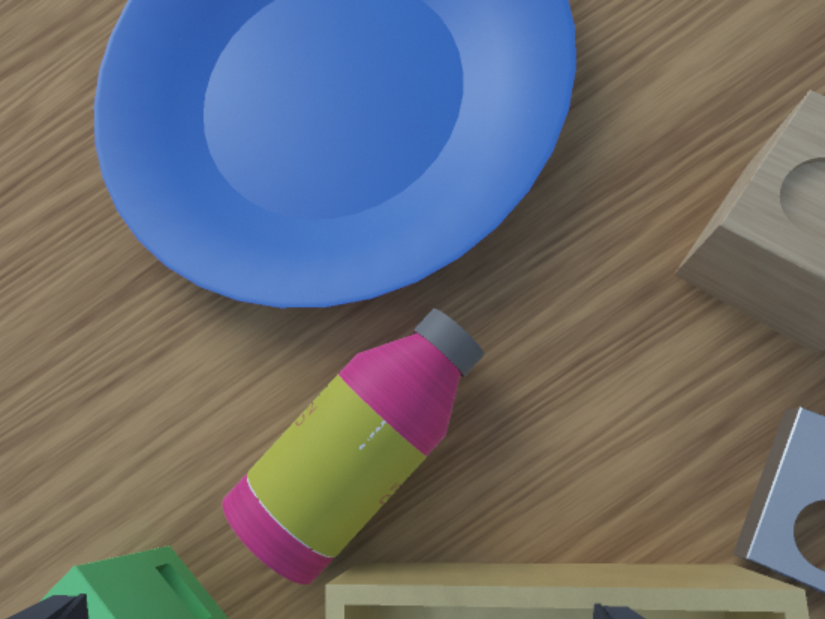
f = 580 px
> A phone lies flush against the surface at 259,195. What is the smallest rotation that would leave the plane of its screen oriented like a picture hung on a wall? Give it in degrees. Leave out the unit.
90
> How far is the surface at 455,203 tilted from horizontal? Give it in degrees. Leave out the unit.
24
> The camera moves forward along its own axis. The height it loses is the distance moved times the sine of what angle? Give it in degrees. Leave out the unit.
72
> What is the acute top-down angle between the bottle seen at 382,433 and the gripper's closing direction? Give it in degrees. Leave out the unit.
48
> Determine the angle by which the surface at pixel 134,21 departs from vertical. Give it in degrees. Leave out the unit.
67
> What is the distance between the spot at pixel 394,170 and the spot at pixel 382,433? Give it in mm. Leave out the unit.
146
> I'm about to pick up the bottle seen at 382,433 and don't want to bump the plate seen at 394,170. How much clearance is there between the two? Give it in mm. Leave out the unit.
17
